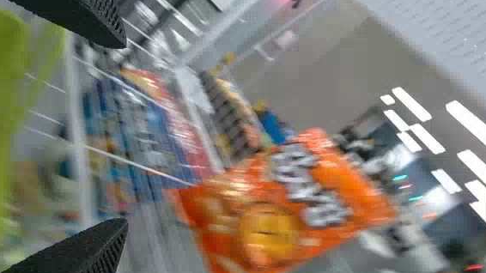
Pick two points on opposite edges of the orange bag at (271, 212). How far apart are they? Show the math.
Physical span ≈ 20.6 cm
Opposite edges: (205, 255), (348, 163)
Span in pixels = √((348 − 205)² + (255 − 163)²) = 170 px
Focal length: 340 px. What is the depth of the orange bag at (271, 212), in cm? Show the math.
Depth = focal length × physical span ÷ span in pixels = 340 × 20.6 ÷ 170 = 41.2 cm
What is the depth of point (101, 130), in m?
0.551
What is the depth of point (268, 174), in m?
0.405
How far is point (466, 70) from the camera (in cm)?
40.5
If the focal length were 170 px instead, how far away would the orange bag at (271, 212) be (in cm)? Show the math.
Depth = focal length × physical span ÷ span in pixels = 170 × 20.6 ÷ 170 = 20.6 cm
